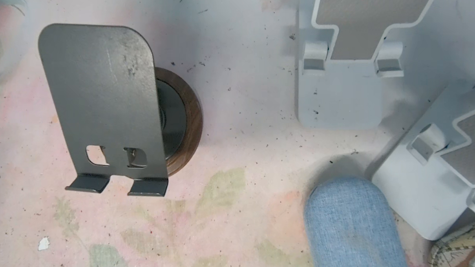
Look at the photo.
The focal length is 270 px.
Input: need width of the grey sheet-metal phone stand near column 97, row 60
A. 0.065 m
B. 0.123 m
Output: A.
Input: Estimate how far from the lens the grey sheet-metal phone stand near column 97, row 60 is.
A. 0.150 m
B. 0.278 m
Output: A.
